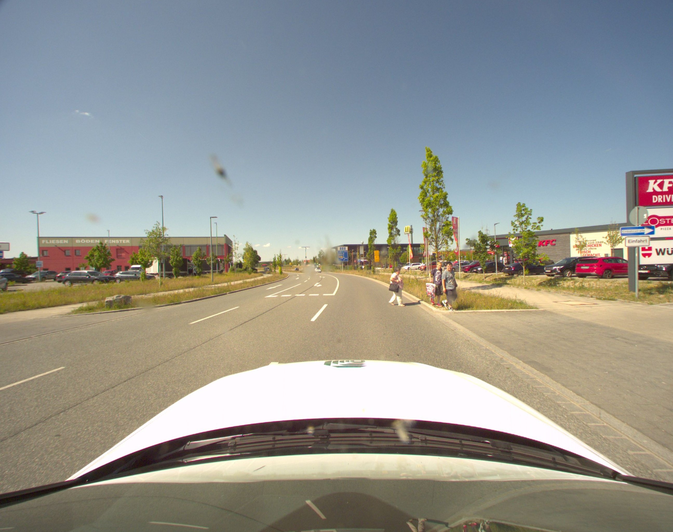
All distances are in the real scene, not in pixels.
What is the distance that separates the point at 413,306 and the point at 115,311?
11891 millimetres

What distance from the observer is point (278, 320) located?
23.1 feet

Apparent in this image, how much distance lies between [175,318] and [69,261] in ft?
304

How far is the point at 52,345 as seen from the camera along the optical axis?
5.62m

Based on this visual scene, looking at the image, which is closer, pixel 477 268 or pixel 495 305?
pixel 495 305

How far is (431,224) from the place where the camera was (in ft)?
41.9

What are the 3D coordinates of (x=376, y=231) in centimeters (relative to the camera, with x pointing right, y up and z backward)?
(472, 441, -3411)

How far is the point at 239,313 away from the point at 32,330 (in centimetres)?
584

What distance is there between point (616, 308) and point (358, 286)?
43.5ft

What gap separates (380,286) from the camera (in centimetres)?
1806

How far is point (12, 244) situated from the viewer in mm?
10586

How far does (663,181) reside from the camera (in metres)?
9.13

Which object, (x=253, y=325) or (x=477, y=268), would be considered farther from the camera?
(x=477, y=268)

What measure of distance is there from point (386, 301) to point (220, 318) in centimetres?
630

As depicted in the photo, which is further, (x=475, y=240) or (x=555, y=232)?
(x=555, y=232)

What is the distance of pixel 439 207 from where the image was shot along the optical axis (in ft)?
39.5

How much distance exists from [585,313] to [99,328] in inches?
537

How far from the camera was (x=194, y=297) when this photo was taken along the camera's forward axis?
13.9 m

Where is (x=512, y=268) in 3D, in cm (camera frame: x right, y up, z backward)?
(1770, -39, -2606)

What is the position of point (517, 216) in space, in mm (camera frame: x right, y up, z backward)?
(12956, 3474, -18477)

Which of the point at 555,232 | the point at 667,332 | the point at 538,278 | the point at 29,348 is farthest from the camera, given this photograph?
the point at 555,232

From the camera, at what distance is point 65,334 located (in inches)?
269

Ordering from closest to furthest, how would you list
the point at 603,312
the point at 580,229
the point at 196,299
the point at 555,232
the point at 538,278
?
1. the point at 603,312
2. the point at 196,299
3. the point at 538,278
4. the point at 580,229
5. the point at 555,232
